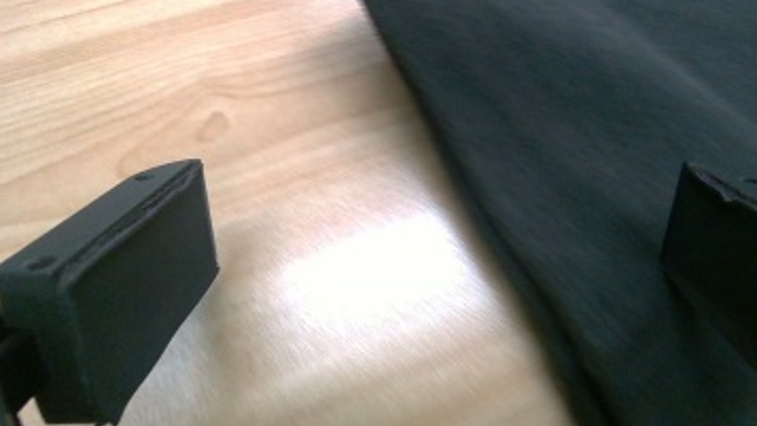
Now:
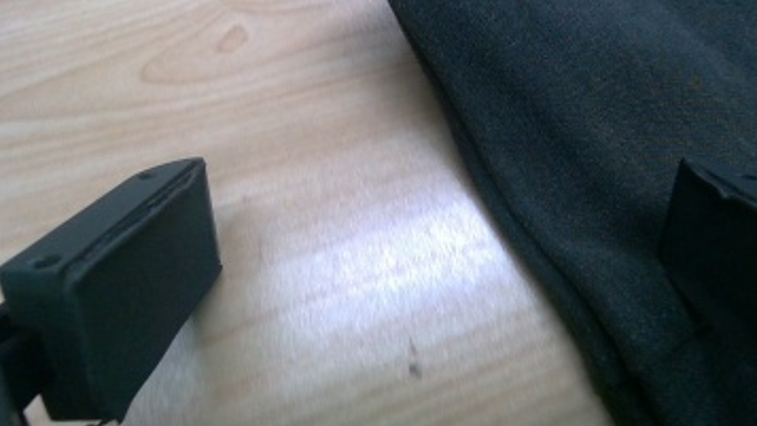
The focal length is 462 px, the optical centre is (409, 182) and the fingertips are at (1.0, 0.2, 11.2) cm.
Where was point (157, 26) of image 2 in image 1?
[134, 115]
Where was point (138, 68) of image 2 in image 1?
[115, 163]
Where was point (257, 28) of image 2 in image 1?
[238, 114]
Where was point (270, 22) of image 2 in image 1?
[251, 107]
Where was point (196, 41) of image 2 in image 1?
[174, 130]
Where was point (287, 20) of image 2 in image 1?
[269, 104]
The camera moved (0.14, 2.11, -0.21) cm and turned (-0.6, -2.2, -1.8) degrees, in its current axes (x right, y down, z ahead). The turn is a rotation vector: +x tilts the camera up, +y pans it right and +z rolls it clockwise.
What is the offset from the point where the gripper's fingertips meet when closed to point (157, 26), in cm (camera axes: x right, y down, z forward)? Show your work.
Same point in image 1: (134, 115)
Lens distortion: small
Corrected for the turn = (134, 115) rotated by (0.6, 2.2, 1.8) degrees = (159, 103)
Parallax in y = 103 − 26 = 77 px
Pixels from centre = 103 − 182 = -79 px
Depth = (focal length × move down − pixels from centre × move ahead) / parallax = (462 × 2.11 − (-79) × (-0.21)) / 77 = (974.82 − 16.59) / 77 = 958.23 / 77 = 12.4 cm
Right of the camera = (x − centre x) × depth / focal length = (157 − 409) × 12.4 / 462 = -6.8 cm
Down from the camera = (y − centre y) × depth / focal length = (26 − 182) × 12.4 / 462 = -4.2 cm
From the fingertips = (right, down, depth) − fingertips = (-6.8, -4.2, 12.4) − (1.0, 0.2, 11.2) = (-7.8, -4.4, 1.2) cm
If I closed now, would that point be between the fingertips? no
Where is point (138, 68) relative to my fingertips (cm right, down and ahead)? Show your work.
Same point in image 1: (115, 163)
Lens distortion: small
Corrected for the turn = (115, 163) rotated by (0.6, 2.2, 1.8) degrees = (140, 150)
Parallax in y = 150 − 68 = 82 px
Pixels from centre = 150 − 182 = -32 px
Depth = (focal length × move down − pixels from centre × move ahead) / parallax = (462 × 2.11 − (-32) × (-0.21)) / 82 = (974.82 − 6.72) / 82 = 968.1 / 82 = 11.8 cm
Right of the camera = (x − centre x) × depth / focal length = (138 − 409) × 11.8 / 462 = -6.9 cm
Down from the camera = (y − centre y) × depth / focal length = (68 − 182) × 11.8 / 462 = -2.9 cm
From the fingertips = (right, down, depth) − fingertips = (-6.9, -2.9, 11.8) − (1.0, 0.2, 11.2) = (-7.9, -3.1, 0.6) cm
If I closed now, would that point be between the fingertips? no
